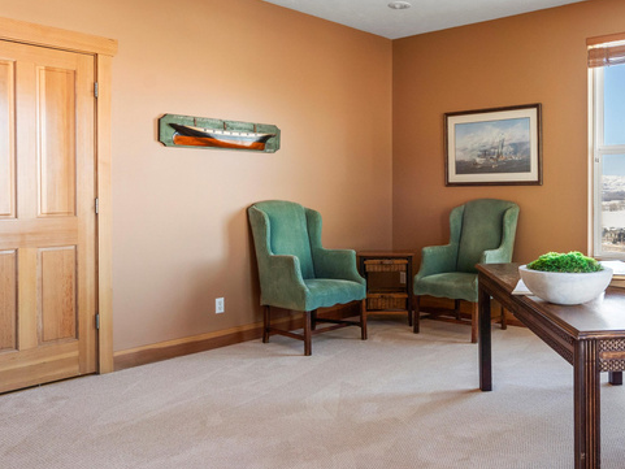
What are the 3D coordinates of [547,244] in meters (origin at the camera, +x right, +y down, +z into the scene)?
(2.04, 0.10, 4.92)

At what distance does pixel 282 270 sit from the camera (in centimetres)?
470

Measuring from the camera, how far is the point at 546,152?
16.0 feet

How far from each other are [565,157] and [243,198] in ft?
8.85

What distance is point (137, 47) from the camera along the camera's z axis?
14.4 ft

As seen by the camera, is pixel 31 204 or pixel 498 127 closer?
pixel 31 204

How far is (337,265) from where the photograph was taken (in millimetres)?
5030

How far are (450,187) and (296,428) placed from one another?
3164mm

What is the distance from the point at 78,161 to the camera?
4.23 metres

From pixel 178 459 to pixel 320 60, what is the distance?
3659mm

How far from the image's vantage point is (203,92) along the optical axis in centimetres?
475

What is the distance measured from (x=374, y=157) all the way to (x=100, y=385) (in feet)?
10.3

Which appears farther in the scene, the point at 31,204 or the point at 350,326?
the point at 350,326

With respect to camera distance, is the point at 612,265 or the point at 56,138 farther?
the point at 56,138

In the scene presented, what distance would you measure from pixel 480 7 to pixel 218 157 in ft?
8.21

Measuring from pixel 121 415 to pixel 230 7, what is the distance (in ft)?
9.94

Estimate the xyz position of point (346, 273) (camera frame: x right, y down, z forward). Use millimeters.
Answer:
(308, 307, 4971)

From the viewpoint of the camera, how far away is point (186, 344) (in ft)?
15.6

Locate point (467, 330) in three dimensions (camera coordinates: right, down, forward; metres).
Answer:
(1.34, 0.82, 5.05)

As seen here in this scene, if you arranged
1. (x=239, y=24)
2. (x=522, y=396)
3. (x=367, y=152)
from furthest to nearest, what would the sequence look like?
1. (x=367, y=152)
2. (x=239, y=24)
3. (x=522, y=396)

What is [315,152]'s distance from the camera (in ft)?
18.1

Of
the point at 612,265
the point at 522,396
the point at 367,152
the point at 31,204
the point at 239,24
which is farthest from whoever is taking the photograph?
the point at 367,152

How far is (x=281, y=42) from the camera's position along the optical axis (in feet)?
17.0
